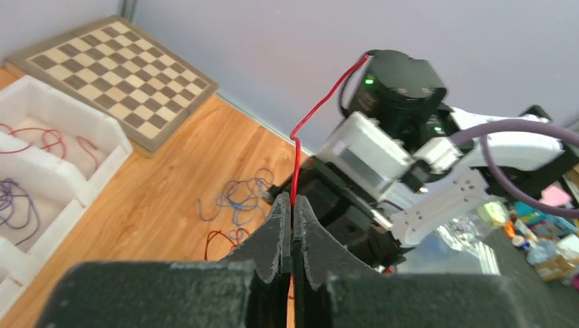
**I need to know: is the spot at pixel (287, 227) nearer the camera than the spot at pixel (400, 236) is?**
Yep

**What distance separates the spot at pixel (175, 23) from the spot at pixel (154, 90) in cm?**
23.0 cm

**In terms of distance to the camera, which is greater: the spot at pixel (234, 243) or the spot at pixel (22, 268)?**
The spot at pixel (234, 243)

